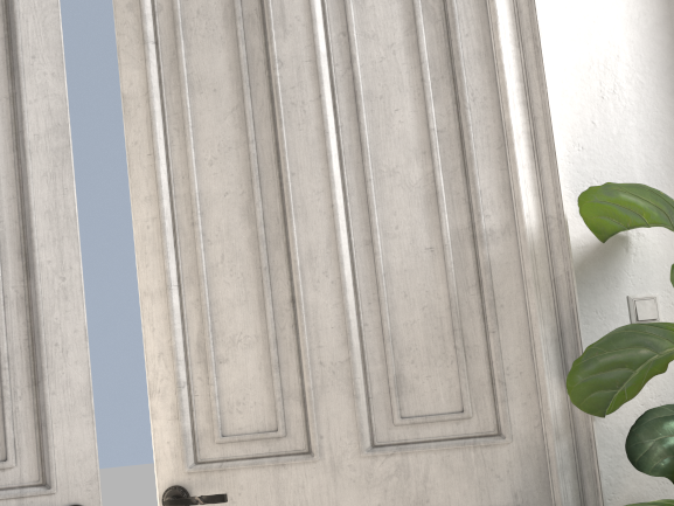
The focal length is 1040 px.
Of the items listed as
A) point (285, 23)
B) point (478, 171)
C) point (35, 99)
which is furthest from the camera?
point (285, 23)

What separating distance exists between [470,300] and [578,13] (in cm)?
79

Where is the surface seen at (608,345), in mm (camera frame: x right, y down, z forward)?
(612, 210, 2375)

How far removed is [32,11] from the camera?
99.6 inches

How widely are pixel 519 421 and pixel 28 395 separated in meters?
1.19

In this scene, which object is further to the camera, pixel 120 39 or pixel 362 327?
pixel 120 39

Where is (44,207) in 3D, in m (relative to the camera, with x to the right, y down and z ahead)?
(-0.70, -0.11, 2.45)

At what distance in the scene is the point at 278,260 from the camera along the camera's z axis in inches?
109

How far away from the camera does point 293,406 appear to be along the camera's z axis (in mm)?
2718

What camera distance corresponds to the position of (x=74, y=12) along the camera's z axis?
39.7 metres

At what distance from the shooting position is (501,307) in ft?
8.53

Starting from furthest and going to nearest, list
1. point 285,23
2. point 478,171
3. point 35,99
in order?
1. point 285,23
2. point 478,171
3. point 35,99

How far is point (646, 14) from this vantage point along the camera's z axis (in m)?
2.76

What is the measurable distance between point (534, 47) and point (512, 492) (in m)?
1.11

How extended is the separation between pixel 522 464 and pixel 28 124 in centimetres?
146

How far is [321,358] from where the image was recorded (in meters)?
2.69

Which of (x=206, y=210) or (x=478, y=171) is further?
(x=206, y=210)

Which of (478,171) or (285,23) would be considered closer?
(478,171)

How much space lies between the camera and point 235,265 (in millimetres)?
2808

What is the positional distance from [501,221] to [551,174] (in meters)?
0.17

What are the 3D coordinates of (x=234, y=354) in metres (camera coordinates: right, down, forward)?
(-0.28, 0.27, 2.78)

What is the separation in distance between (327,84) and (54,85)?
0.72 m

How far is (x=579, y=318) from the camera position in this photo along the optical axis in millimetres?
2533
